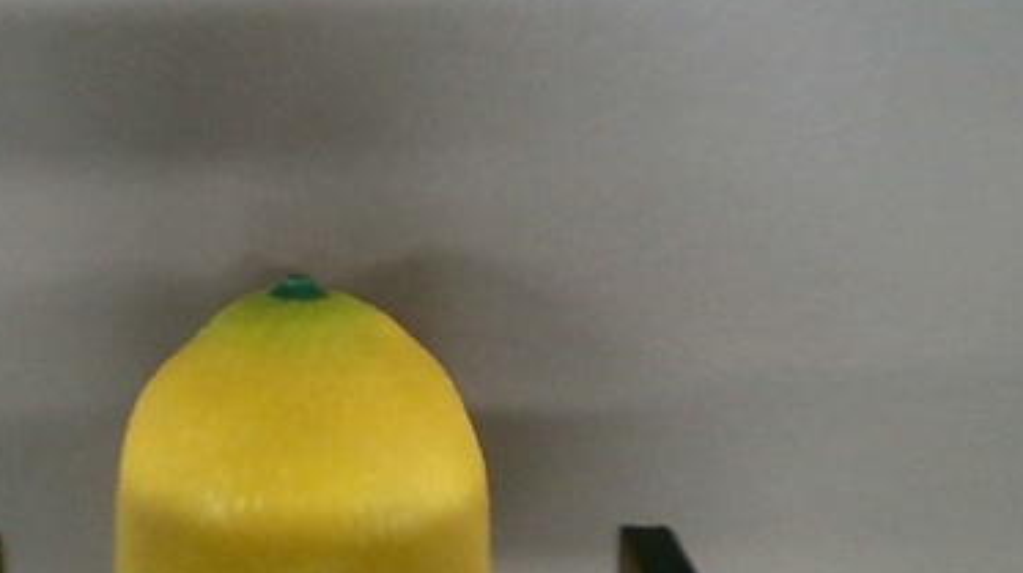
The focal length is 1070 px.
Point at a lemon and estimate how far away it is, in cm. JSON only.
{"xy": [300, 516], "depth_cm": 14.7}
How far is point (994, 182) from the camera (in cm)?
18.8
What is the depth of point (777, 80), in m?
0.18
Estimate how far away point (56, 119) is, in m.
0.19
